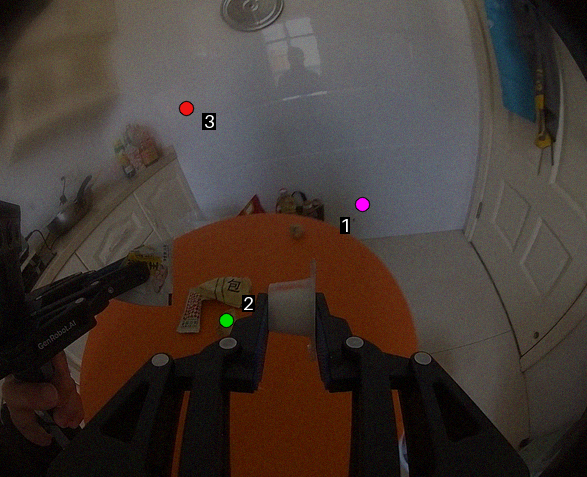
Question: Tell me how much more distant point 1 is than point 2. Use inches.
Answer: 33.4

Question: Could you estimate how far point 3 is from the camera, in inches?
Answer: 34.3

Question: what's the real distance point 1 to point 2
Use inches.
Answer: 39.4

